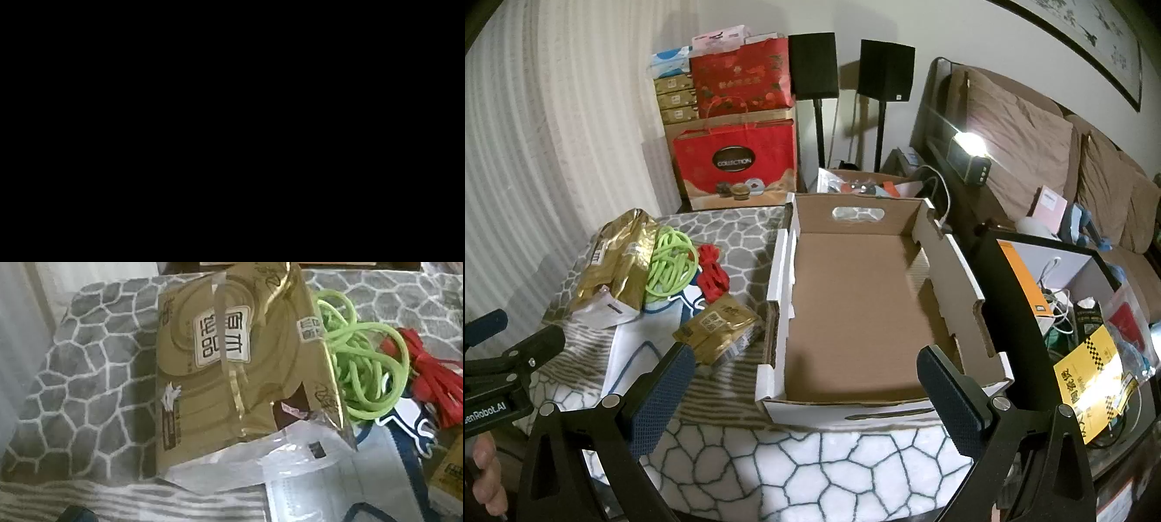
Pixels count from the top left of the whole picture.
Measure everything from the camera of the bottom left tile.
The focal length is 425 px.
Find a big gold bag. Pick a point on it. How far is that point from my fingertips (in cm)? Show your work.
Where the fingertips would meet: pixel (274, 500), depth ≈ 13.1 cm
Big gold bag: pixel (232, 367), depth ≈ 21.6 cm
Ahead = object depth - fingertip depth = 21.6 - 13.1 = 8.5 cm
Right of the fingertips ≈ -2.2 cm
Down from the fingertips ≈ -4.6 cm
Straight-line distance = √(ahead² + right² + down²) = √(8.5² + (-2.2)² + (-4.6)²) = 9.9 cm
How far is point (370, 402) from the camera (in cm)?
26.1
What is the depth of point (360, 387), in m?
0.269
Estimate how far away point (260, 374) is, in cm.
21.9
